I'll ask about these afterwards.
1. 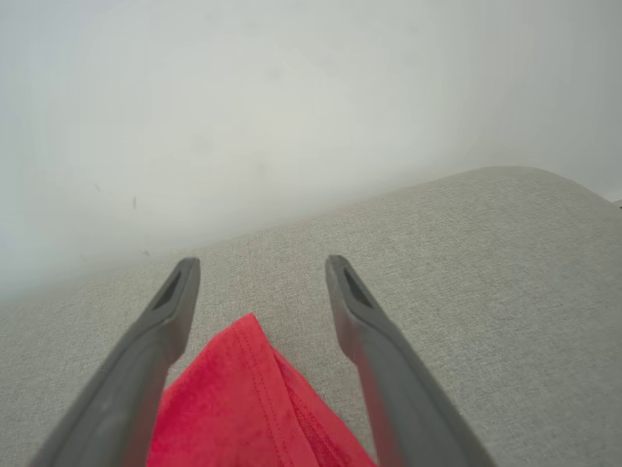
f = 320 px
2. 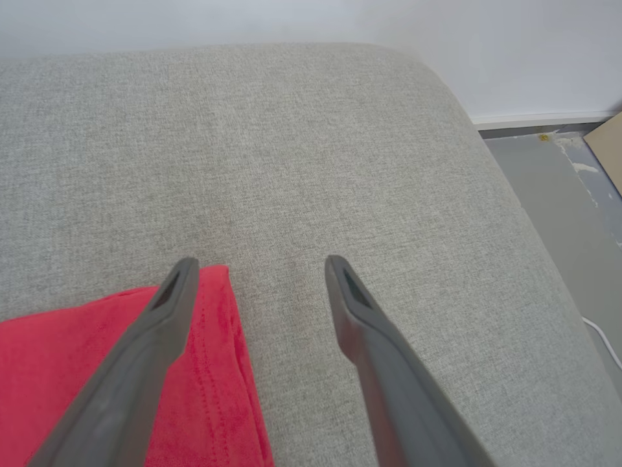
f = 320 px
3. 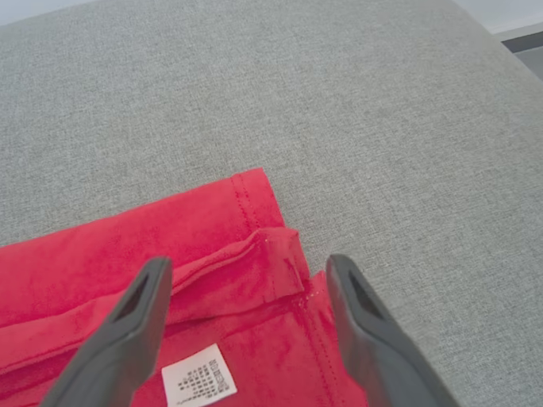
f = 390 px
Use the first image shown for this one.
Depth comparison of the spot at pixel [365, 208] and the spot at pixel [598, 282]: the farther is the spot at pixel [365, 208].
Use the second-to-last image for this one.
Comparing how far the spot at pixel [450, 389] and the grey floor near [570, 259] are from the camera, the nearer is the spot at pixel [450, 389].
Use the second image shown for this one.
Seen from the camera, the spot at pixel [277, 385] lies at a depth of 0.133 m.
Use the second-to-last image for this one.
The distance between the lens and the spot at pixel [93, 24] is 0.299 m.
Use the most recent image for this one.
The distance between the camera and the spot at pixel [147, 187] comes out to 0.217 m.
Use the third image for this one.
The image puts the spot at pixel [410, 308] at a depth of 0.182 m.
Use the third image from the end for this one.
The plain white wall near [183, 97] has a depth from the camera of 0.361 m.
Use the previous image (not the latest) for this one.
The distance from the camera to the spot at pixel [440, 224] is 0.206 m.
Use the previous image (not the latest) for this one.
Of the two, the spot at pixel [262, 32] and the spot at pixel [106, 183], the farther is the spot at pixel [262, 32].
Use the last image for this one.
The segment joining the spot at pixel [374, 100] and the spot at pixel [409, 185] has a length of 0.069 m.
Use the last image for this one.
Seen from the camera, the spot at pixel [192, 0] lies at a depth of 0.346 m.
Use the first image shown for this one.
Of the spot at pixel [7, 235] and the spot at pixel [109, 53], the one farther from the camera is the spot at pixel [7, 235].
